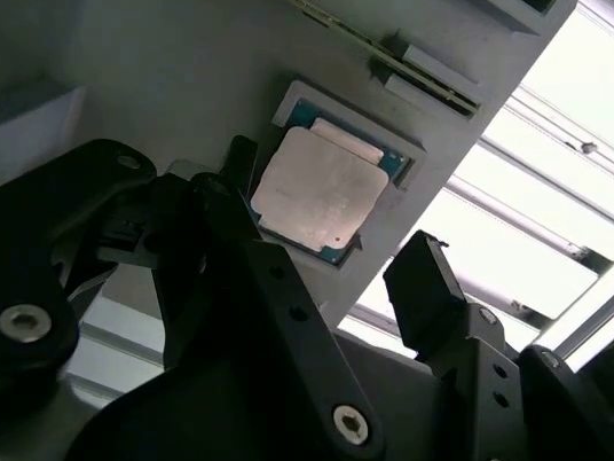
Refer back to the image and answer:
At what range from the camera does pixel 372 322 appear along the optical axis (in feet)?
0.760

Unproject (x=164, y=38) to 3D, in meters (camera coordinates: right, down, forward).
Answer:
(-0.051, -0.069, 0.160)

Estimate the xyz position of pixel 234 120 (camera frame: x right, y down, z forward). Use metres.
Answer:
(-0.028, -0.042, 0.174)

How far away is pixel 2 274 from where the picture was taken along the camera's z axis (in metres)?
0.063

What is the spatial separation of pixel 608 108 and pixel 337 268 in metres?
0.126

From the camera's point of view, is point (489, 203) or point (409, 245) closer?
point (409, 245)

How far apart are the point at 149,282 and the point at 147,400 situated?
0.157 meters

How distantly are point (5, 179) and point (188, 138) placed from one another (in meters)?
0.064

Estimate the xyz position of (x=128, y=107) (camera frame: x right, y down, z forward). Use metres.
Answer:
(-0.068, -0.047, 0.172)

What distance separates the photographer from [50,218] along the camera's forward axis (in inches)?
3.01

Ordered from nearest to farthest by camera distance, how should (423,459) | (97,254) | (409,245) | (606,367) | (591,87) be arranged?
(423,459) → (97,254) → (409,245) → (591,87) → (606,367)

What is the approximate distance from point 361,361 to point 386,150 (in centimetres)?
10.1

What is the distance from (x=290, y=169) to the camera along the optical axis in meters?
0.168

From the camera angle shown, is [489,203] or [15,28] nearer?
[15,28]

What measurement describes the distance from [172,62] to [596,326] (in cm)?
23.6

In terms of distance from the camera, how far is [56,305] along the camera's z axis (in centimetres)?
6.2

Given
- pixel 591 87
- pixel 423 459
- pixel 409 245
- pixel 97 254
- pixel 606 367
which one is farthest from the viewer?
pixel 606 367

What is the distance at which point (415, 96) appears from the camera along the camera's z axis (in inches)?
5.79

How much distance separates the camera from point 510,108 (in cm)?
17.9

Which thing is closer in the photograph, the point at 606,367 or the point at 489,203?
the point at 489,203

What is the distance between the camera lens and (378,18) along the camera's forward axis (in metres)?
0.157

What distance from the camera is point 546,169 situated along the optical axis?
7.56 inches

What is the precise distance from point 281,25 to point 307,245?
0.083 m
